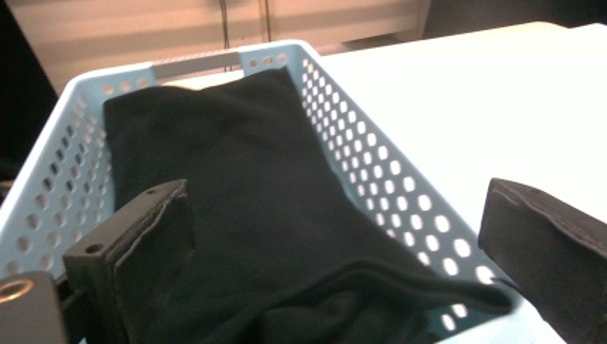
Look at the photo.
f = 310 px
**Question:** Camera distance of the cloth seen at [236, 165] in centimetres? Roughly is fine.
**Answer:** 26 centimeters

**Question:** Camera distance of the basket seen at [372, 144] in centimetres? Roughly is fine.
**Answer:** 21 centimeters

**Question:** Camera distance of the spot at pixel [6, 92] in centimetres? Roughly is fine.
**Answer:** 91 centimeters

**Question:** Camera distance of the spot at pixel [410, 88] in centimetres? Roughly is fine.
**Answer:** 41 centimeters

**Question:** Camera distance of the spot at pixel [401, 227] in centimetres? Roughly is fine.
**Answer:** 19 centimeters

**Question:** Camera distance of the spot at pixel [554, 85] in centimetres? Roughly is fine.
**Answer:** 41 centimeters

